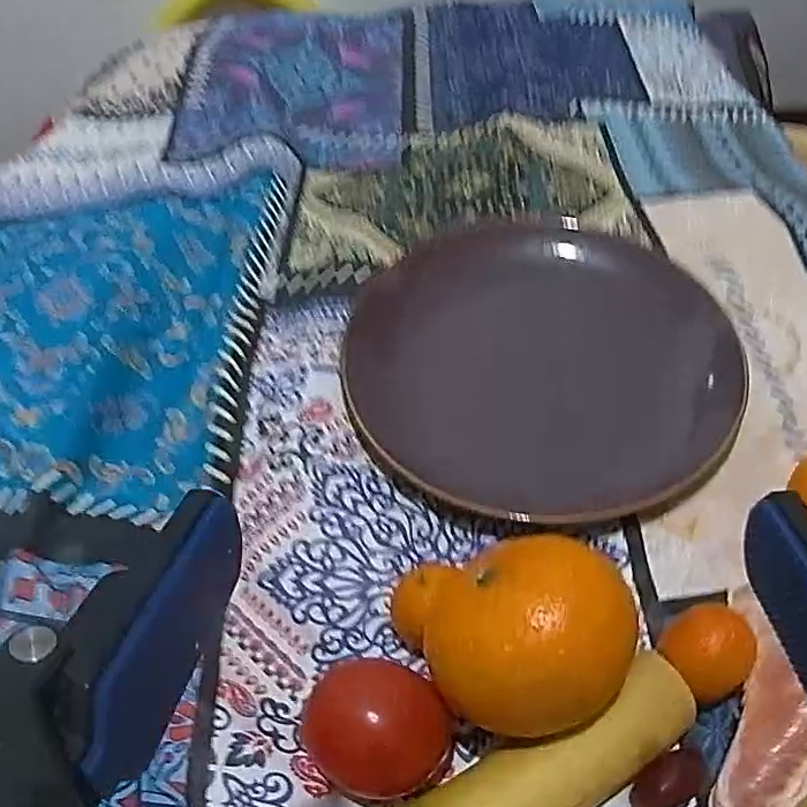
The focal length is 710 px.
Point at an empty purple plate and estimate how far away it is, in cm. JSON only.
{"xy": [545, 389], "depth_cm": 33.7}
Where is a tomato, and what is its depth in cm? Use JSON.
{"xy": [378, 725], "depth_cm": 18.1}
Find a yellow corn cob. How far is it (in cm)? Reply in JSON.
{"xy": [545, 775], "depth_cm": 17.8}
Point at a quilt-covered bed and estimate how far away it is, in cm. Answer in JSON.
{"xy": [55, 348], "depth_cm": 31.2}
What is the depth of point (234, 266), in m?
0.38
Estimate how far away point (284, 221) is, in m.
0.43
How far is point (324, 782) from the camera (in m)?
0.19
